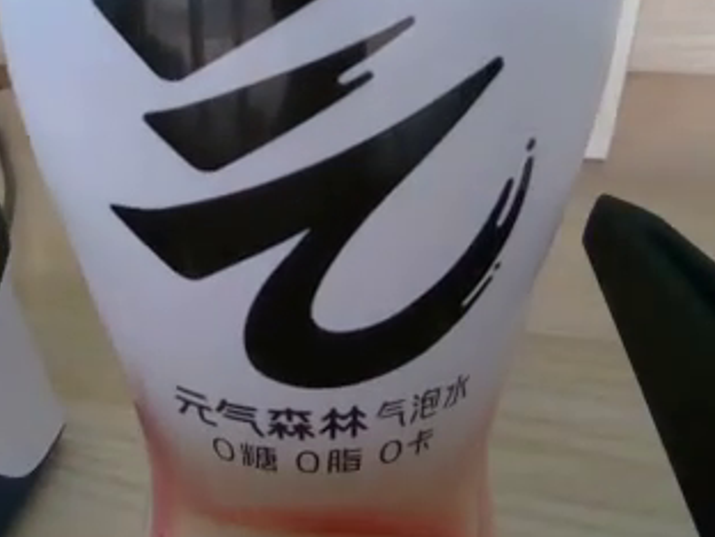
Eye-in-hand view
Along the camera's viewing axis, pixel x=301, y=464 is 8.9 centimeters out.
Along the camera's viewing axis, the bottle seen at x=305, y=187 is 6.5 centimeters out.
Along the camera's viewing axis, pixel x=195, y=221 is 6.7 centimeters out.
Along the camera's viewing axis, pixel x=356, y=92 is 6.1 centimeters out.
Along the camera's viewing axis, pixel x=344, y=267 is 7.0 centimeters out.
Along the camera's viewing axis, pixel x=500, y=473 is 21.8 centimeters out.
